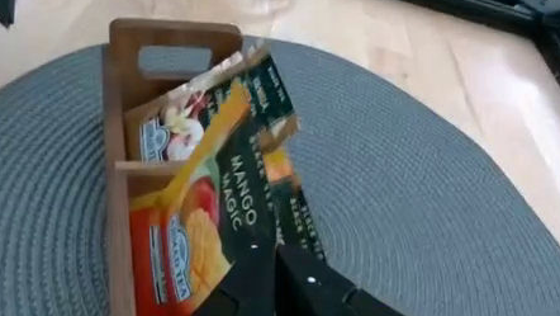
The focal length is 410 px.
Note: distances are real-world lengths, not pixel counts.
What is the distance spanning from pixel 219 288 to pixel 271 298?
0.01 meters

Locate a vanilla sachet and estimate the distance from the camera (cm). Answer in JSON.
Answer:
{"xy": [170, 123], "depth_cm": 19.9}

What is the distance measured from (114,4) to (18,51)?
0.09 meters

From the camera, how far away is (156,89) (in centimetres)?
22.4

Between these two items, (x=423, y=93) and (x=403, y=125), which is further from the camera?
(x=423, y=93)

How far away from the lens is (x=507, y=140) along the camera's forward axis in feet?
1.16

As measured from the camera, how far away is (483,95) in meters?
0.39

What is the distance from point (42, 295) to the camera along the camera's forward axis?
0.540 ft

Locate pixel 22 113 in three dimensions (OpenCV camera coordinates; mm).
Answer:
(-150, -26, 225)

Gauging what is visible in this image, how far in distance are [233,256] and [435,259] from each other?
0.475ft

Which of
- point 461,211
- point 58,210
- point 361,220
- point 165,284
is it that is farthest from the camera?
point 461,211

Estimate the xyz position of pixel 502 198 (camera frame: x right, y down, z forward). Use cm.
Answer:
(15.2, 2.9, 30.1)

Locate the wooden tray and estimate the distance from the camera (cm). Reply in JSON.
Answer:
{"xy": [120, 180], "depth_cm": 16.2}

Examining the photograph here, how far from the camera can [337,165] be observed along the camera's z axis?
27.4 cm

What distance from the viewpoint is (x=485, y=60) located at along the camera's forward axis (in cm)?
44.2

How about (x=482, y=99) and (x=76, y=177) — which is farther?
(x=482, y=99)

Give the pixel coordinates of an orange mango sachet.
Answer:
(237, 193)

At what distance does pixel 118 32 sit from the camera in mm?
204

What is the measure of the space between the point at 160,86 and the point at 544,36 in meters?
0.45

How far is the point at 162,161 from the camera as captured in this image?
17.3 cm
